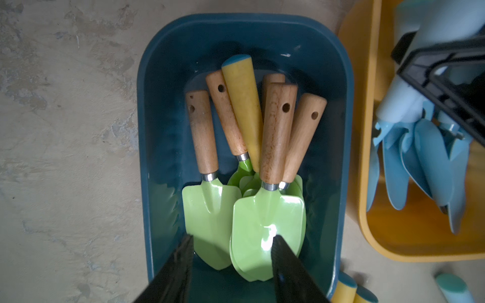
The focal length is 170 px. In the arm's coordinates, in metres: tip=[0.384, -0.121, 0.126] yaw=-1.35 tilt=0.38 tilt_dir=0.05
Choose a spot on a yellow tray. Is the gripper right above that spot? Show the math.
Yellow tray: pixel (410, 235)
Going straight down, the gripper lands at: (230, 188)
Offset right in the picture ~ 0.179 m
Offset up in the picture ~ -0.040 m
Picture right, in the arm's axes = (cos(yaw), sin(yaw)) = (cos(-1.35), sin(-1.35)) = (0.219, -0.976)
Picture up, in the arm's axes = (-sin(yaw), cos(yaw)) = (0.976, 0.219)
Move = offset right * picture right + offset up * picture up = 0.179 * (0.219, -0.976) + (-0.040) * (0.976, 0.219) = (0.000, -0.183) m
New position = tip + move = (0.384, -0.121) + (0.000, -0.183) = (0.384, -0.304) m
Distance to move = sqrt(0.000**2 + (-0.183)**2) = 0.183 m
Lined up (within 0.02 m)? 0.183 >= 0.02, so no
